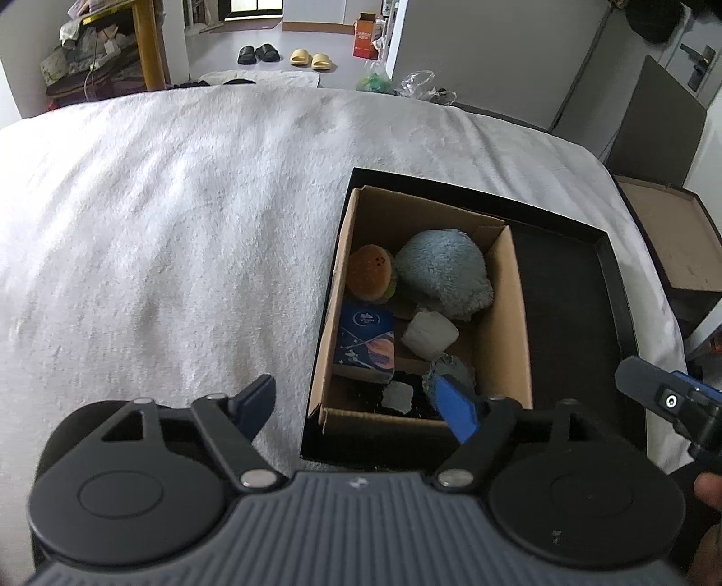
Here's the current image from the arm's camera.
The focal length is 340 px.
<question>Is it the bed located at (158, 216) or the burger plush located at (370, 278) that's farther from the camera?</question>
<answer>the bed</answer>
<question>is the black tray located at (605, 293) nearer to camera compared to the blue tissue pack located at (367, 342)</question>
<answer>nope</answer>
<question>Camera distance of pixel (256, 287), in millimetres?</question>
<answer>327 mm</answer>
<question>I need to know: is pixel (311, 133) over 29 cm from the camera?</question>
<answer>yep</answer>
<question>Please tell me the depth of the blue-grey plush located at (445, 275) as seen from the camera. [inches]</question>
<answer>10.7 in</answer>
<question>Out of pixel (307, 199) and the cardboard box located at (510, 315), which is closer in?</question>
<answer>the cardboard box located at (510, 315)</answer>
